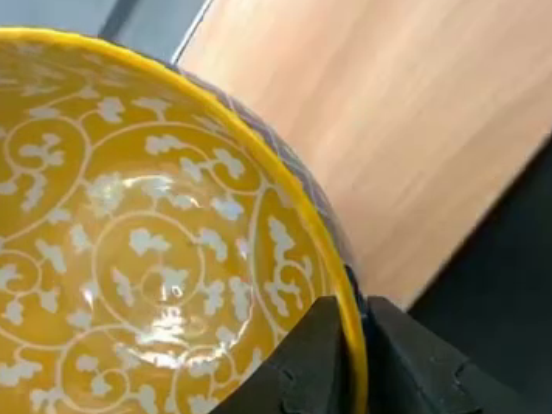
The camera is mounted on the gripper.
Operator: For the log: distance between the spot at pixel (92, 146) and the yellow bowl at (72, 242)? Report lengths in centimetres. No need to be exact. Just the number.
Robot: 3
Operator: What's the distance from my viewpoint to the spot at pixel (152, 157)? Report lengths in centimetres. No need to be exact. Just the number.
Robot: 14
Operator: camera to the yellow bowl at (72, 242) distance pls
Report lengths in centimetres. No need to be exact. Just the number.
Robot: 15
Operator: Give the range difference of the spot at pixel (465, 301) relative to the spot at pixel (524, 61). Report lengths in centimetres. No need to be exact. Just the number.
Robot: 4
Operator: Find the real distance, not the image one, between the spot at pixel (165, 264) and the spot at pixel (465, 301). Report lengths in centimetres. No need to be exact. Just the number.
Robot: 18
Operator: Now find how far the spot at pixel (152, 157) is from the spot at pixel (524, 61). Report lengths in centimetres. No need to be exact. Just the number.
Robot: 18
